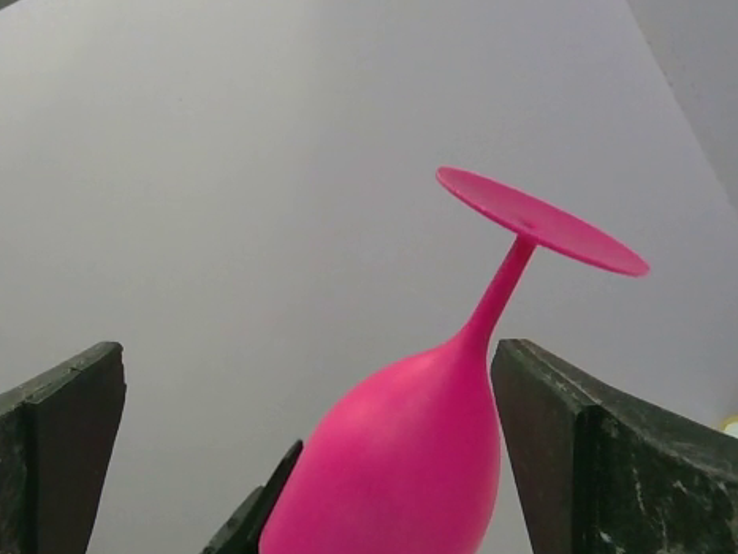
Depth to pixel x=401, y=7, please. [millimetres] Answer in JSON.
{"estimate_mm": 688}
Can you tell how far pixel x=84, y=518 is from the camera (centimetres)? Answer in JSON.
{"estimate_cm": 12.1}
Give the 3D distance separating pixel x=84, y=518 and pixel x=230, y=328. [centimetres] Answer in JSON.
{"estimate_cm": 55.8}
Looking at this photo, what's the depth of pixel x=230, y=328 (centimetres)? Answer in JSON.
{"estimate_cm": 67.1}
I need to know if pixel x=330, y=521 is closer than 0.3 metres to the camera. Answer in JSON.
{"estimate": true}
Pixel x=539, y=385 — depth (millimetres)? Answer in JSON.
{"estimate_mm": 120}
